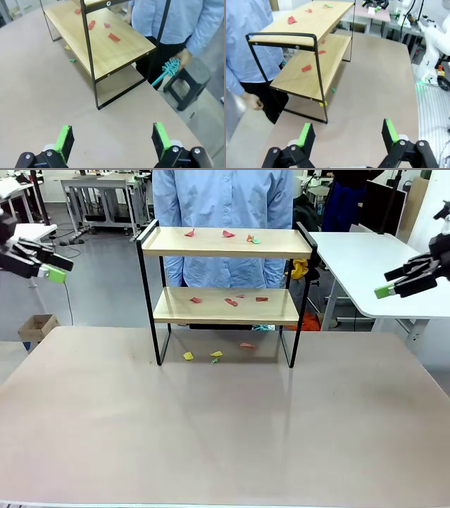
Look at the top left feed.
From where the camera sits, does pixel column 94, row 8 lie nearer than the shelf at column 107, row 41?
yep
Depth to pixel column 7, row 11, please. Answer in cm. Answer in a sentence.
The depth at pixel column 7, row 11 is 197.9 cm.
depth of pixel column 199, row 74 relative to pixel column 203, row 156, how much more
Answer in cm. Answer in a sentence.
Seen from the camera, pixel column 199, row 74 lies further off than pixel column 203, row 156 by about 107.2 cm.
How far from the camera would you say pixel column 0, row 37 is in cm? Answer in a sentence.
Along the camera's viewing axis, pixel column 0, row 37 is 67.4 cm out.
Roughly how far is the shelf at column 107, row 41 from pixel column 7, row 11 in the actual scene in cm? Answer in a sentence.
The shelf at column 107, row 41 and pixel column 7, row 11 sit about 268.4 cm from each other.
